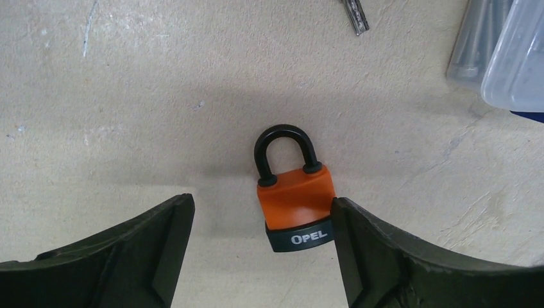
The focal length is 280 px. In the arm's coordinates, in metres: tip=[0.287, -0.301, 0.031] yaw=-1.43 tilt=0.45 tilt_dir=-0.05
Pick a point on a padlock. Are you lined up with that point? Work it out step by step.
Padlock: pixel (295, 192)
Where the gripper would land: (260, 194)
Offset right in the picture ≈ 0.019 m
Offset up in the picture ≈ 0.002 m
Picture right, in the arm's axes = (cos(yaw), sin(yaw)) = (cos(-1.43), sin(-1.43)) = (0.140, -0.990)
Picture up, in the arm's axes = (-sin(yaw), cos(yaw)) = (0.990, 0.140)
Move = offset right · picture right + offset up · picture up = 0.019 · (0.140, -0.990) + 0.002 · (0.990, 0.140) = (0.005, -0.019) m
New position = tip + move = (0.287, -0.301) + (0.005, -0.019) = (0.292, -0.320) m
Distance to move = √(0.005² + (-0.019)²) = 0.01965 m
Lined up (within 0.02 m)? 0.01965 < 0.02, so yes
